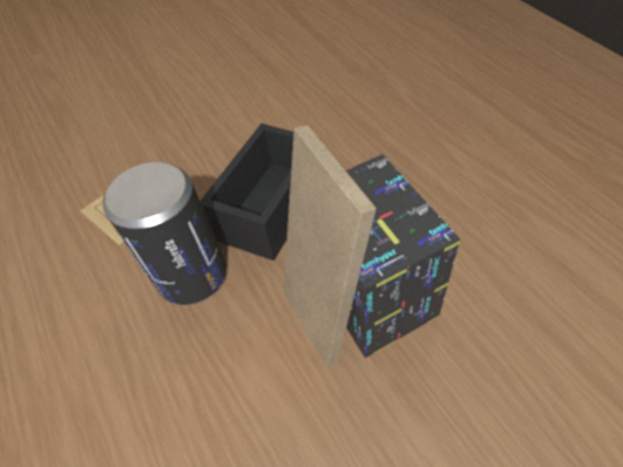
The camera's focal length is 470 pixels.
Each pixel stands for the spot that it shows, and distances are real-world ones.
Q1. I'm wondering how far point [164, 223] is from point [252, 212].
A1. 14.9 cm

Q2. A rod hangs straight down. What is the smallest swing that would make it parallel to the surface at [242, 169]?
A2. 1°

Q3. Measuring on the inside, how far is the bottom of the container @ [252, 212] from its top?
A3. 4.9 cm

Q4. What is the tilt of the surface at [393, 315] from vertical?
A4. 0°

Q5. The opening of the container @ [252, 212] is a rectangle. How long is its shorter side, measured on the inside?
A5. 5.3 cm

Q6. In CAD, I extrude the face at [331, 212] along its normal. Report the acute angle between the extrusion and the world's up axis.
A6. 79°

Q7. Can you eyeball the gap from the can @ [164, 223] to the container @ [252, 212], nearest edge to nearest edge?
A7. 1.1 cm

